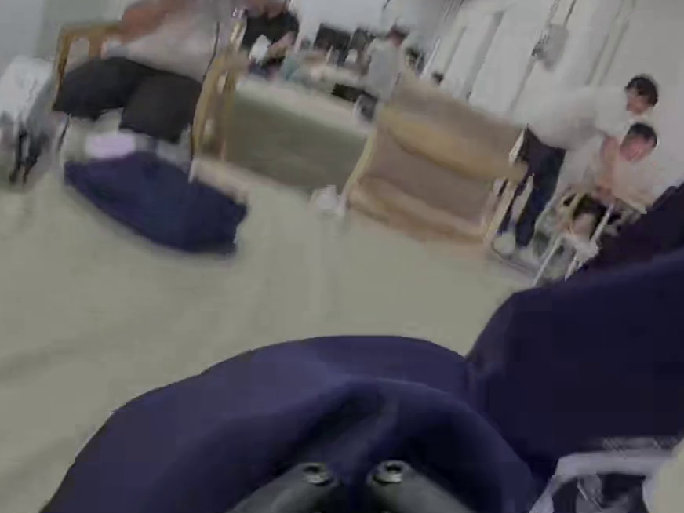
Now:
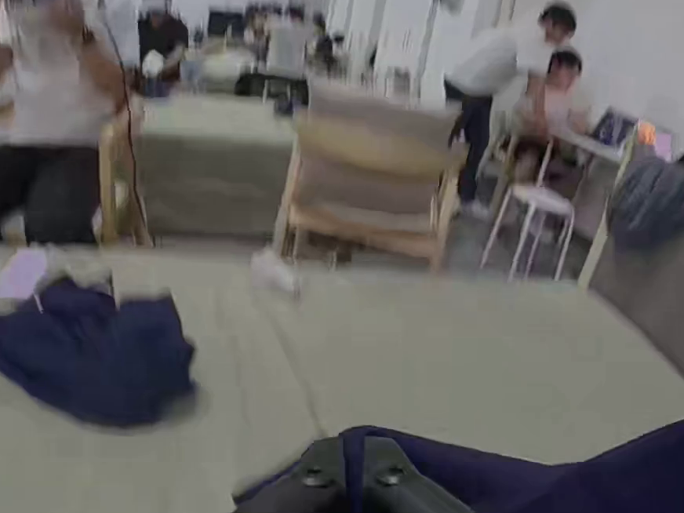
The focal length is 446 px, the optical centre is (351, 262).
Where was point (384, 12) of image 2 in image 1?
[484, 60]
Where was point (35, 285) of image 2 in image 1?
[122, 153]
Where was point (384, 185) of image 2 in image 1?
[445, 180]
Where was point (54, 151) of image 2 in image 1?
[161, 72]
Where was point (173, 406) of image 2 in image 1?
[218, 252]
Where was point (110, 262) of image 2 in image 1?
[190, 158]
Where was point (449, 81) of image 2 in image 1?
[530, 129]
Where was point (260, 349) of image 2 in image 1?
[301, 246]
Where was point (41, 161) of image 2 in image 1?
[148, 75]
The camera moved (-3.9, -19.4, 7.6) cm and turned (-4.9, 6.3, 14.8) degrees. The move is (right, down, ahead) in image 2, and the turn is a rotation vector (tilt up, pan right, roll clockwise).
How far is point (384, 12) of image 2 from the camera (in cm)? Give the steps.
Same point in image 1: (484, 60)
Lens distortion: too large to triangulate
Depth by eye ≈ 538.2 cm
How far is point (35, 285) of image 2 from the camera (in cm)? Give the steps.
Same point in image 1: (122, 153)
Lens distortion: too large to triangulate
Depth by eye ≈ 67.6 cm
